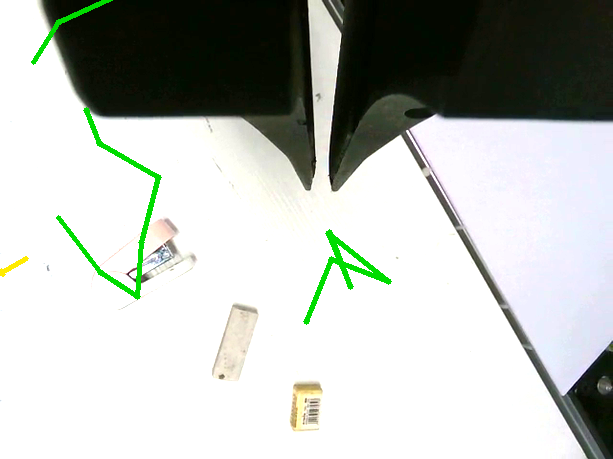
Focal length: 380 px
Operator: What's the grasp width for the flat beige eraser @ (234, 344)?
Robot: approx. 2.2 cm
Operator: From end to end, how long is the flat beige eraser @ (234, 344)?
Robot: approx. 5.7 cm
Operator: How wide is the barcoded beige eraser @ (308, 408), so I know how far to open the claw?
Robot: approx. 2.3 cm
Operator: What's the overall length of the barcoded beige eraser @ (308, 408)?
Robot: approx. 3.5 cm
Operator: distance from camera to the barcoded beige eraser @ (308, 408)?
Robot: approx. 29.8 cm
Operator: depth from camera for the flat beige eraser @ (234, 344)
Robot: approx. 28.3 cm
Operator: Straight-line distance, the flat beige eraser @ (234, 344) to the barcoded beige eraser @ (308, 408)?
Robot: approx. 8.1 cm
